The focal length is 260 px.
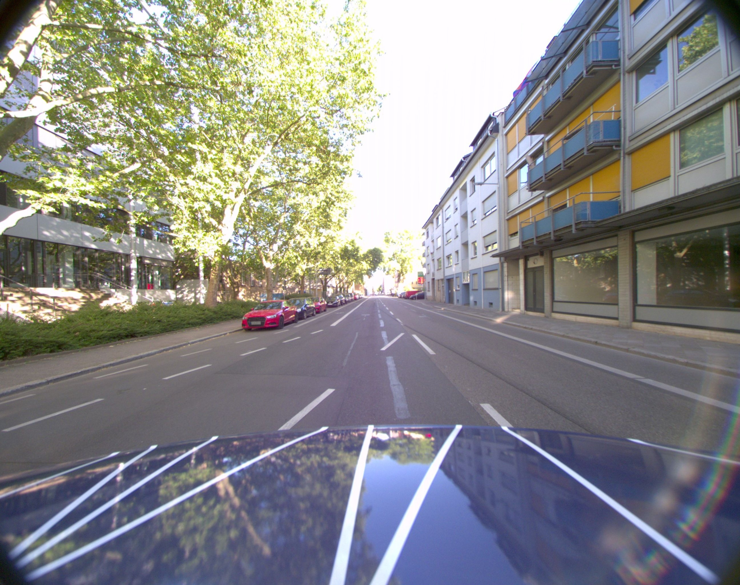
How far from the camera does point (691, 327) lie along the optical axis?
723 cm

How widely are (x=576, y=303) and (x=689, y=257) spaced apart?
5840 millimetres

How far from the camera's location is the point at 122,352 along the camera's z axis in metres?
8.19

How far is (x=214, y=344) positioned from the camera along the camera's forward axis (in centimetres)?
995

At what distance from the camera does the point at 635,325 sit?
8813mm

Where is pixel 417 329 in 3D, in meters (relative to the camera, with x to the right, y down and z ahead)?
(2.09, 1.53, 11.77)

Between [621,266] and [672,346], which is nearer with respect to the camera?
[672,346]

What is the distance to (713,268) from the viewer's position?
12.7m

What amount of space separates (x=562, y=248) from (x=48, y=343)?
18.5 m

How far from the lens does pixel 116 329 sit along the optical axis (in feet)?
29.6

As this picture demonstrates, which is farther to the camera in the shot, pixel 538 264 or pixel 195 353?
pixel 538 264

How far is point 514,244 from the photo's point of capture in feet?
53.4

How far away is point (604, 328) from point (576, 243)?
362cm

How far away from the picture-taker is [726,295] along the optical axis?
499 inches

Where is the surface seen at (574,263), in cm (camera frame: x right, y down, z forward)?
(995, -156, 1275)

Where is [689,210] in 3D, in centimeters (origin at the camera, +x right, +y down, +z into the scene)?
(834, -222, 681)

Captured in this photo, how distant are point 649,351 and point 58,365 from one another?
49.8 feet

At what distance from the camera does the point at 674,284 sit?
12.7 meters

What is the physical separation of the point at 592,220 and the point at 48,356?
17.0 metres

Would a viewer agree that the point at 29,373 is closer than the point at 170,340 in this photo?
Yes

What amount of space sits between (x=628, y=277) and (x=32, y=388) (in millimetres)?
16225

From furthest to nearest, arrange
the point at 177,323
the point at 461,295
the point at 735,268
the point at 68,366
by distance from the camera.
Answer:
the point at 461,295 → the point at 735,268 → the point at 177,323 → the point at 68,366

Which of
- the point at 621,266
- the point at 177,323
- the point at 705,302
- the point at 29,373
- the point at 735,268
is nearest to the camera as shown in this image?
the point at 29,373
